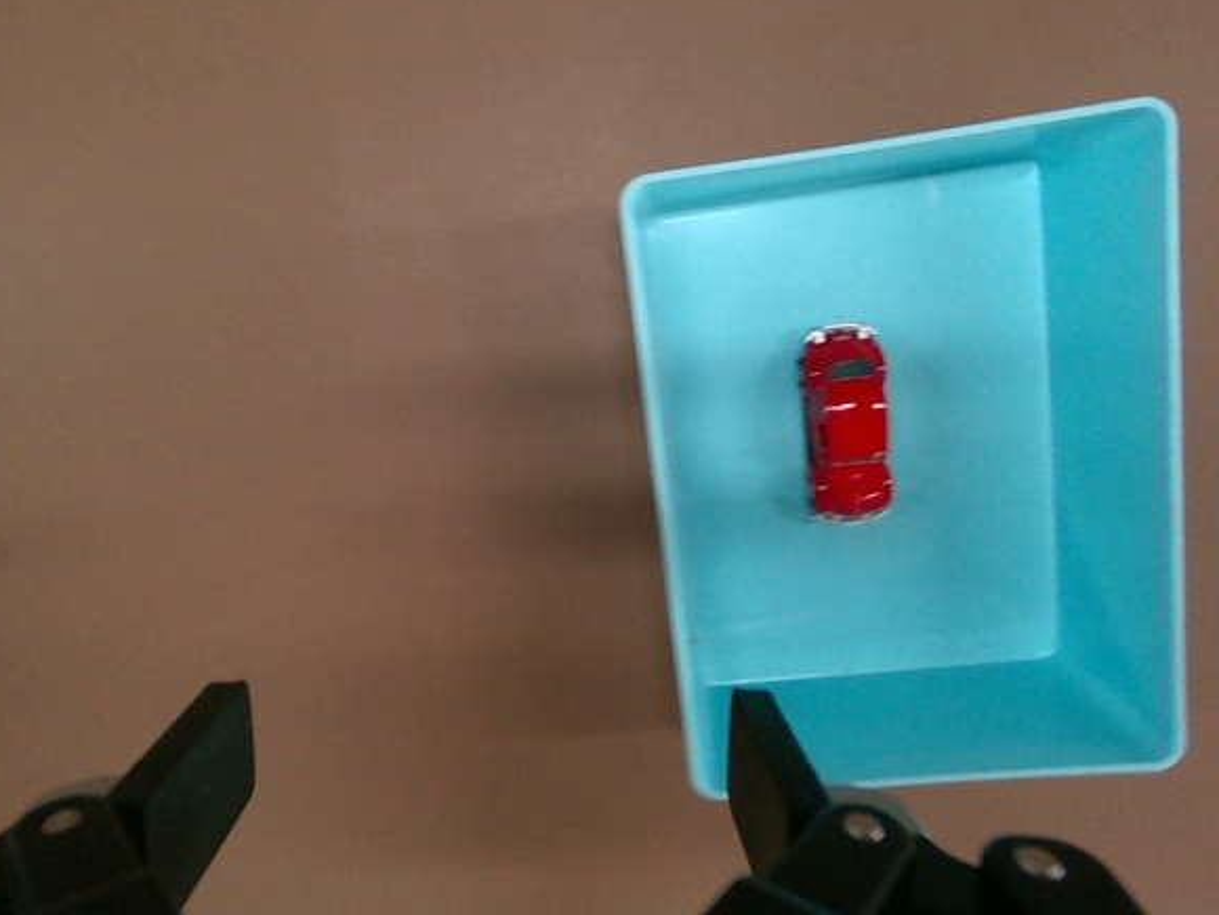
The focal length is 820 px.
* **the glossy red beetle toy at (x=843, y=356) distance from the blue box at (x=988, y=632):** 7.9 in
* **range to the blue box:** 19.5 in
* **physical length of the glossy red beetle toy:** 4.4 in
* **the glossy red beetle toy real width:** 1.7 in
